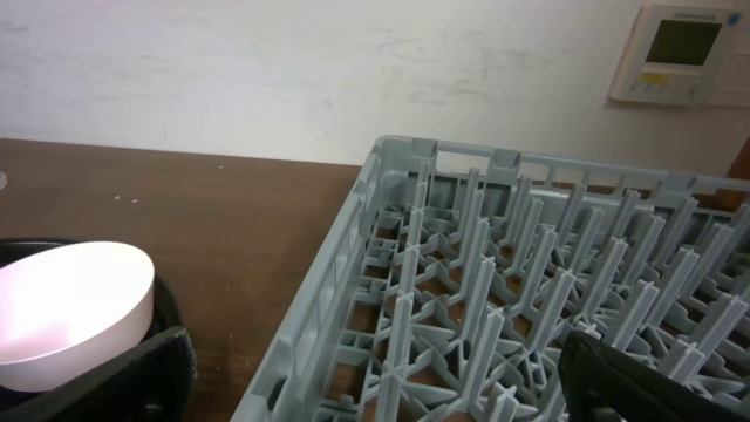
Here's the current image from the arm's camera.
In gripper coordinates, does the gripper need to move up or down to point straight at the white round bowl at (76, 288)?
down

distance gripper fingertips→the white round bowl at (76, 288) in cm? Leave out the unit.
33.1

